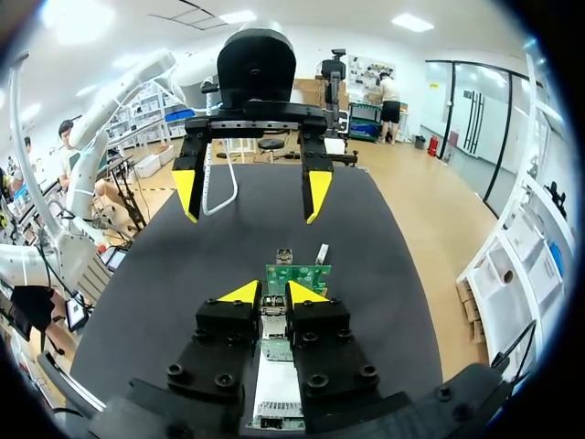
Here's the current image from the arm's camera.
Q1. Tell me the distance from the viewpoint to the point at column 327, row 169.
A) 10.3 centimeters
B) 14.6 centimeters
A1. B

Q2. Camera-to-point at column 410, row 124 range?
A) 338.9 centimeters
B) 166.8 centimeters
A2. A

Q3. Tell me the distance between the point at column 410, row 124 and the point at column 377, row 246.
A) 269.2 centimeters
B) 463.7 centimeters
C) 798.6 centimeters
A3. B

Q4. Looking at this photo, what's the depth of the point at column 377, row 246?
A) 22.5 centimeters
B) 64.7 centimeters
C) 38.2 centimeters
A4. C

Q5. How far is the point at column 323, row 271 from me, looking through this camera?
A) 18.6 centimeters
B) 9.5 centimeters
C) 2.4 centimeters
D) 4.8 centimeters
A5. A

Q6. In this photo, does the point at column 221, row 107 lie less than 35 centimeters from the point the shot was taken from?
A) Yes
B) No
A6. A

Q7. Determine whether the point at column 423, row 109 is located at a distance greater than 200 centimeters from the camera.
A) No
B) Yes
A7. B

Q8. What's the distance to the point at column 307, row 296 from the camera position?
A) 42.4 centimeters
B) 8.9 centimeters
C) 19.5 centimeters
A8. B

